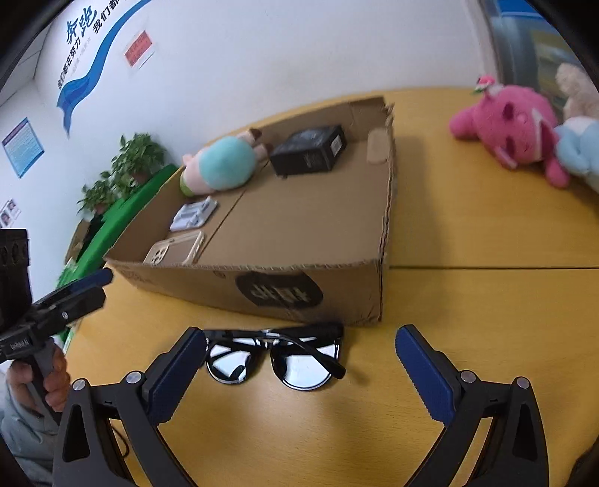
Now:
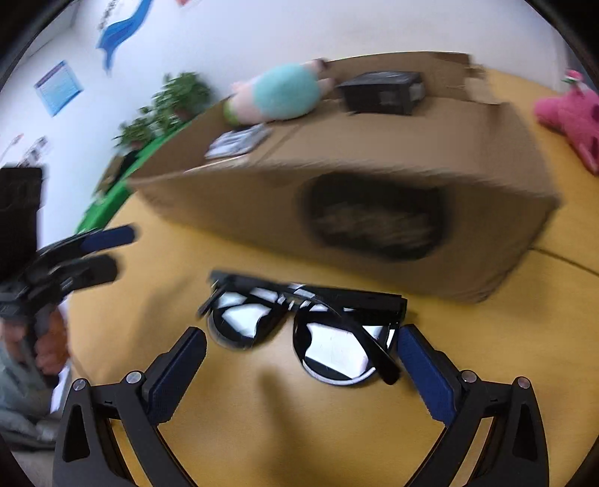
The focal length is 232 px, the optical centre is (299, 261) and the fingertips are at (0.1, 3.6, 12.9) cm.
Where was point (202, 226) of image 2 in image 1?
[176, 296]
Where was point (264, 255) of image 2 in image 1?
[229, 316]
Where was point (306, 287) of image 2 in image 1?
[271, 330]
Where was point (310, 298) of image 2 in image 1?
[277, 337]
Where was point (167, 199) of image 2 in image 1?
[144, 277]
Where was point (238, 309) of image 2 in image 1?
[228, 356]
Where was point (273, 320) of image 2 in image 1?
[256, 358]
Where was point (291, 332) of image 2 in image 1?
[270, 362]
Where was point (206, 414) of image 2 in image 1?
[217, 439]
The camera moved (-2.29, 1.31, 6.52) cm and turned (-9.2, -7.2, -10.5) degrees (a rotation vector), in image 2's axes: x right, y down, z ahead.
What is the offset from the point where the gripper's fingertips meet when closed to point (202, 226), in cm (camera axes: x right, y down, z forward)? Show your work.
In image 1: (176, 296)
Lens distortion: too large to triangulate
Depth ≈ 21.5 cm
Right of the camera ≈ -9.7 cm
Down from the camera ≈ -3.4 cm
From the fingertips = (right, down, depth) - fingertips = (-9.7, -3.4, 21.5) - (0.1, 3.6, 12.9) = (-9.8, -7.0, 8.6) cm
Is that point where the fingertips would close? no
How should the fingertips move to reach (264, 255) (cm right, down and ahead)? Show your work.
In image 1: (229, 316)
Lens distortion: too large to triangulate
Depth ≈ 17.0 cm
Right of the camera = (x - centre x) × depth / focal length = (264 - 299) × 17.0 / 232 = -2.6 cm
Down from the camera = (y - centre y) × depth / focal length = (255 - 261) × 17.0 / 232 = -0.4 cm
From the fingertips = (right, down, depth) - fingertips = (-2.6, -0.4, 17.0) - (0.1, 3.6, 12.9) = (-2.7, -4.0, 4.1) cm
Is that point where the fingertips would close? no
